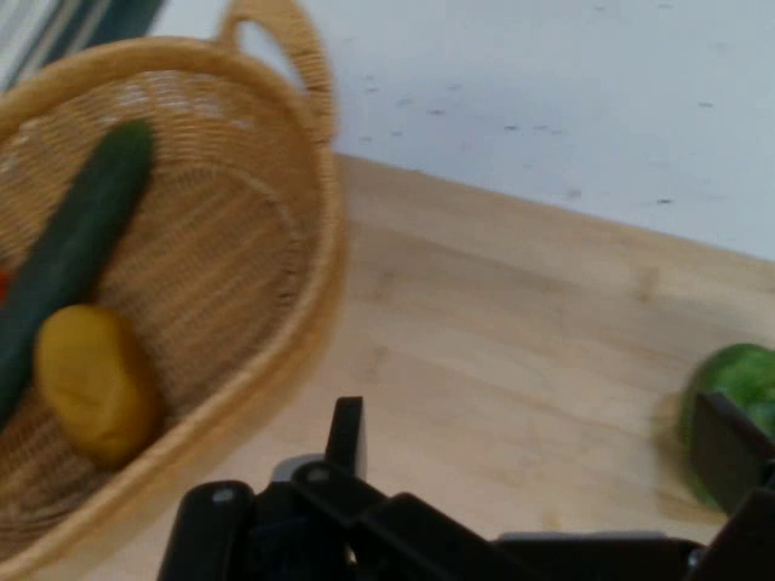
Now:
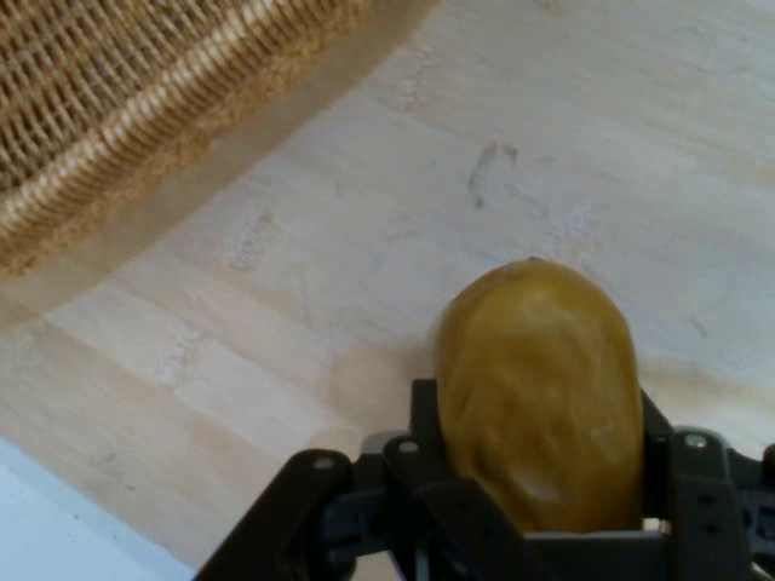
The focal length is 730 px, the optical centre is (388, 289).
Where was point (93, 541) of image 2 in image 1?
out of view
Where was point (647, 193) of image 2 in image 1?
[419, 487]
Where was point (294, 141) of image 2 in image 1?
[216, 466]
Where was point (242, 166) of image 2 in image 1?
[184, 484]
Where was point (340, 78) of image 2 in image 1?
[244, 426]
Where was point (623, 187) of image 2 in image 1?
[406, 484]
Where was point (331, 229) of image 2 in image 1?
hidden
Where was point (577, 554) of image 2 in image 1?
on the gripper
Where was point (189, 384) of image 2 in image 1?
out of view
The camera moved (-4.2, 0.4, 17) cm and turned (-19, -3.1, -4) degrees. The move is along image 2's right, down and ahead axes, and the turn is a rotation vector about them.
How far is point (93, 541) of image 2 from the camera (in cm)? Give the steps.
Match in image 1: out of view, so can't triangulate
Depth ≈ 24.2 cm
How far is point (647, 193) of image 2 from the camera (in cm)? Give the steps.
Match in image 1: (419, 487)
Lens distortion: small
With the camera's turn undone = (419, 487) rotated by (19, 3.1, 4) degrees = (452, 244)
Parallax in x = 452 − 647 = -195 px
Pixels from centre = 452 − 388 = 64 px
Depth = (focal length × move right − pixels from centre × move ahead) / parallax = (730 × (-4.2) − 64 × 17) / (-195) = (-3066 − 1088) / (-195) = -4154 / (-195) = 21.3 cm
